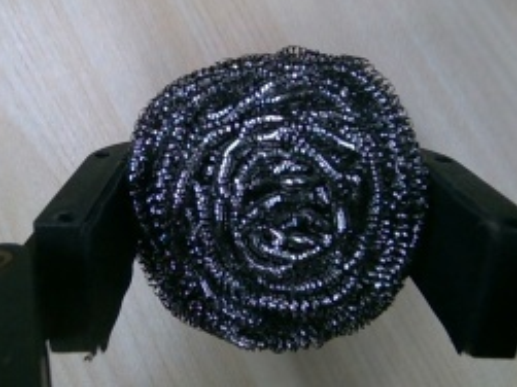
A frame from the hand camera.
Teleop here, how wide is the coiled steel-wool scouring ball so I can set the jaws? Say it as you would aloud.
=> Five centimetres
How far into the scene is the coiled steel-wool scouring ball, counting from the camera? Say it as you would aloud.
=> Six centimetres
